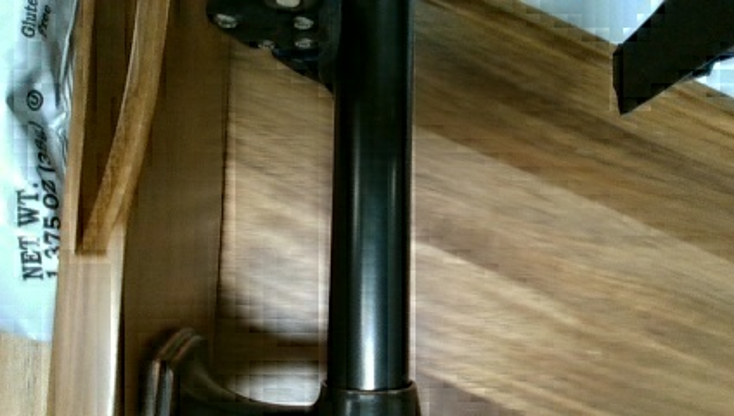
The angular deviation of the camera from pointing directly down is 8°.
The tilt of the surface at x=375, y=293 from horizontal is 4°.
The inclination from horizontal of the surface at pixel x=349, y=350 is 27°.
